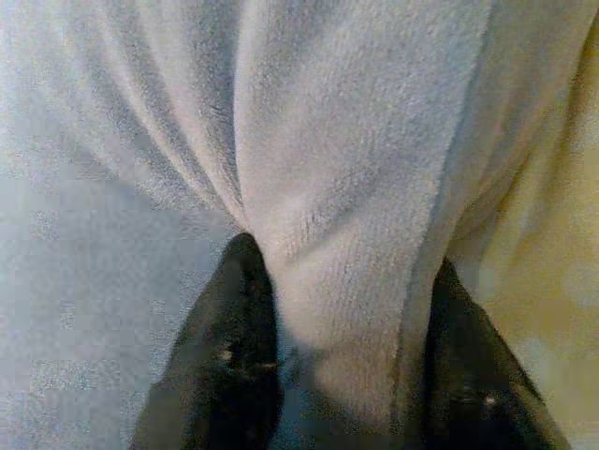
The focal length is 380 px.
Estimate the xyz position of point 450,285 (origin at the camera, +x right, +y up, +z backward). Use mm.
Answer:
(27, -11, -67)

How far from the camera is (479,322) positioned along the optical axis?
6.1 centimetres

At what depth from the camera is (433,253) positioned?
0.202ft

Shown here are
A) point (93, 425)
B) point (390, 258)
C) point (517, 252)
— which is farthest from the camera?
point (517, 252)

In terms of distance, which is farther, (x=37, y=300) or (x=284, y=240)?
(x=37, y=300)

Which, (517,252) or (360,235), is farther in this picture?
(517,252)

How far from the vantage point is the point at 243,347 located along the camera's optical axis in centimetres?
6.5

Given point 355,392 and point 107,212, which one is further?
point 107,212

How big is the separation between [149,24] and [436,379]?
0.282ft

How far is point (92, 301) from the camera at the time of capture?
9.6 cm

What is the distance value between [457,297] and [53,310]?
9.6 cm

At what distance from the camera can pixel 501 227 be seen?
102 mm

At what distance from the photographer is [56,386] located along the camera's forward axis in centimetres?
8.8

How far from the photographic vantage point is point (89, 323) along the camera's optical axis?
94 mm

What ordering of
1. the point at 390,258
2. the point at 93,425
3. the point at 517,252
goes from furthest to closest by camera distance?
the point at 517,252 > the point at 93,425 > the point at 390,258

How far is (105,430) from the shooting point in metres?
0.081

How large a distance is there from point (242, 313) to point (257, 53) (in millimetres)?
45

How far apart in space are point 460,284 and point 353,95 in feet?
0.128

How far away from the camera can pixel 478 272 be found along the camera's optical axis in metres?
0.106

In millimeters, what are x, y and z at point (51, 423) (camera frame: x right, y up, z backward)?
(-56, -45, -84)

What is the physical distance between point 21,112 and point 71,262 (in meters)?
0.049

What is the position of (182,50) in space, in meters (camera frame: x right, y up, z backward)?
(-0.023, 0.034, -0.074)

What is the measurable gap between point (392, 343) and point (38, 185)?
0.106 metres
